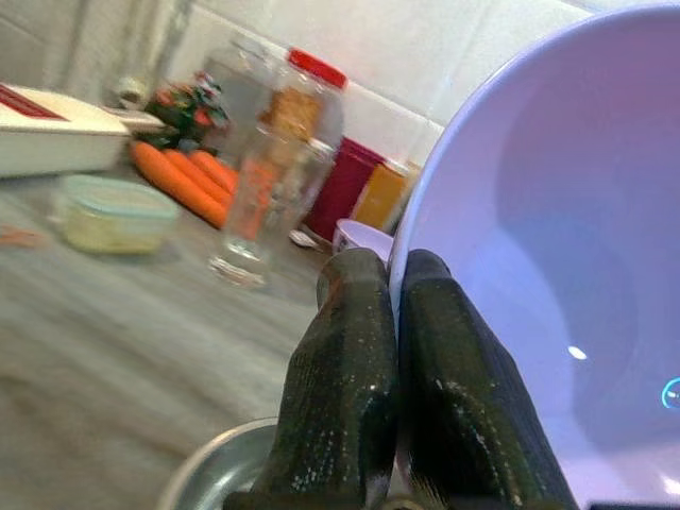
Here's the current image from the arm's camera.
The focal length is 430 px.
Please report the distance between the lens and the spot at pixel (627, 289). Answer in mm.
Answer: 133 mm
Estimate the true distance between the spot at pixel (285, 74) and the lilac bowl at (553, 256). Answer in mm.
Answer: 642 mm
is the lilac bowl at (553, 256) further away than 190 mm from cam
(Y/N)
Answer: N
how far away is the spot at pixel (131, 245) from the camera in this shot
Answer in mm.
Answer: 360 mm
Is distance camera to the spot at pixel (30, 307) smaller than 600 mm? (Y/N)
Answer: Y
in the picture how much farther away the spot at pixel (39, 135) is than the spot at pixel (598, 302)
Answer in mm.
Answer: 262 mm
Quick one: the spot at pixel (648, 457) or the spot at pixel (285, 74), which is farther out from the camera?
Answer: the spot at pixel (285, 74)
